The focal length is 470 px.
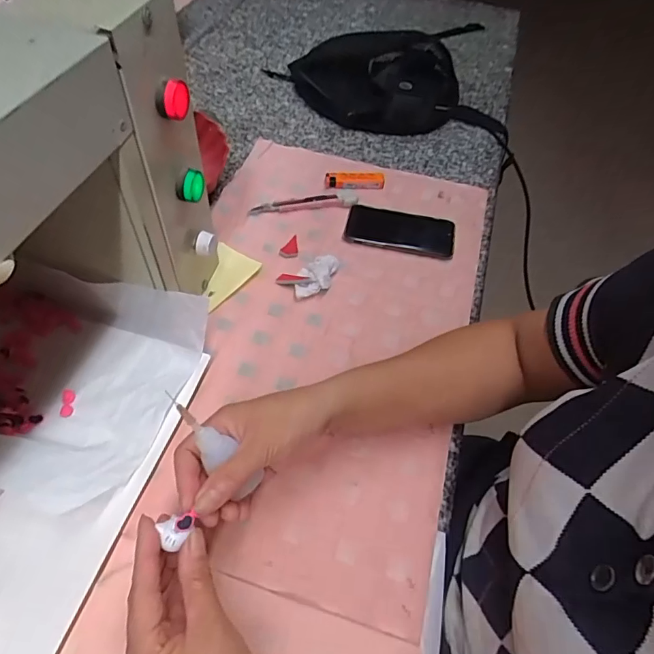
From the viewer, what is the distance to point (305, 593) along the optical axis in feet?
1.156

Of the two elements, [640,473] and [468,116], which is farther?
[468,116]

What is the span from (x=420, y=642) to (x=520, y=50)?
1052 millimetres

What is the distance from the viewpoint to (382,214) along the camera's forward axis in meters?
0.616

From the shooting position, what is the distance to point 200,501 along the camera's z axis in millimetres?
321

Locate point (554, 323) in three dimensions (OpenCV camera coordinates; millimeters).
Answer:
(180, -3, 371)

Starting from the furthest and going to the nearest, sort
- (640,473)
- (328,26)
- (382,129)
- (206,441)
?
(328,26) → (382,129) → (206,441) → (640,473)

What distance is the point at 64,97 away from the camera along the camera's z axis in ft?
0.870

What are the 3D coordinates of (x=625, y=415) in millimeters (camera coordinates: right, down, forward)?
(168, 50, 263)

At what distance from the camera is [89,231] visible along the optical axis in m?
0.410

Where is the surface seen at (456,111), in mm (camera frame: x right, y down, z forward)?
(211, -350, 761)

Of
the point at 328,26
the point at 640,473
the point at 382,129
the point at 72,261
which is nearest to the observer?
the point at 640,473

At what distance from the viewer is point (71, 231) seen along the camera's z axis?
1.341 ft

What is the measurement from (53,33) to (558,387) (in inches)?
17.89

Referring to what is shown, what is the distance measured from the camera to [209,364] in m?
0.458

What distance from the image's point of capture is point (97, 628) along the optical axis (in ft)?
1.075

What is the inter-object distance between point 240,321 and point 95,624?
0.285m

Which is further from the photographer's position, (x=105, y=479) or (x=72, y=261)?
(x=72, y=261)

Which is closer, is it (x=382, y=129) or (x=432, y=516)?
(x=432, y=516)

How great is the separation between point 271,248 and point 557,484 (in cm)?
40.0

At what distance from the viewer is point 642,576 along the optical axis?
22.9cm

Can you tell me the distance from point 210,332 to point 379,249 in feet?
0.762

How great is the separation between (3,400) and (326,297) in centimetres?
32.2
